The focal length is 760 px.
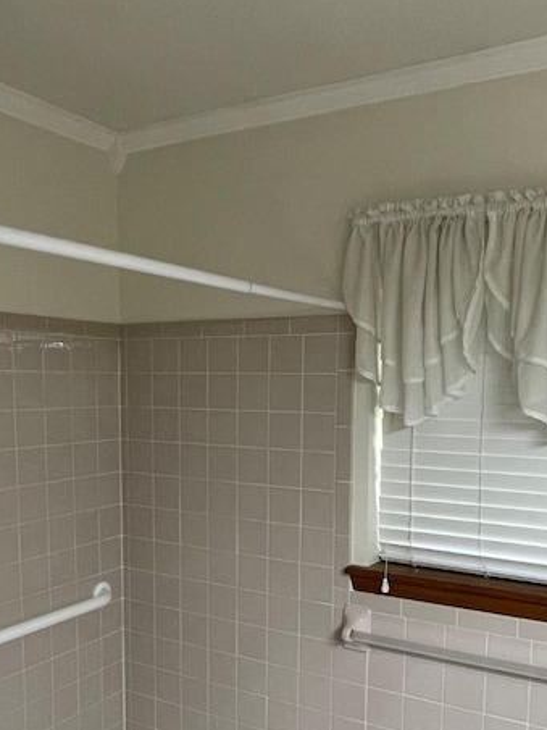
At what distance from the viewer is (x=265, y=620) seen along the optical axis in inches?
84.4

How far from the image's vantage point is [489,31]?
1789mm

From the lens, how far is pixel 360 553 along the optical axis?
2.03 metres

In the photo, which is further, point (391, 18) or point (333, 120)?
point (333, 120)

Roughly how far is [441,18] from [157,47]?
634mm

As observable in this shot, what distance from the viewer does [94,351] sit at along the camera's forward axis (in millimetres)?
2383

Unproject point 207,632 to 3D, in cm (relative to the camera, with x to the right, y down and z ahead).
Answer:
(-21, 83, 225)

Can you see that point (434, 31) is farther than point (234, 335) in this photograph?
No

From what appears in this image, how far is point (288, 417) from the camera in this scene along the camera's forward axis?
213cm

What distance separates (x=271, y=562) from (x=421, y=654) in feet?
1.63

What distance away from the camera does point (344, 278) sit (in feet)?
6.68

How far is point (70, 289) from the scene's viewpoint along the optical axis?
2305 mm

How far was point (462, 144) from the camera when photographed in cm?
195

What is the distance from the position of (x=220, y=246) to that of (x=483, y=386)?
34.5 inches

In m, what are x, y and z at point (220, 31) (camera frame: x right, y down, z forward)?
(-0.12, -0.72, 1.78)

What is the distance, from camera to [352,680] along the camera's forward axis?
2.00 metres

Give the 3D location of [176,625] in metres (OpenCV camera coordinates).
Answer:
(-0.31, 0.83, 2.32)

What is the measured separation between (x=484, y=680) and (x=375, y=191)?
129 centimetres

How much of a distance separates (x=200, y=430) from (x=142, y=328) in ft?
1.29

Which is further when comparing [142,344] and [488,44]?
[142,344]

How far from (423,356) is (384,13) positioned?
748 mm
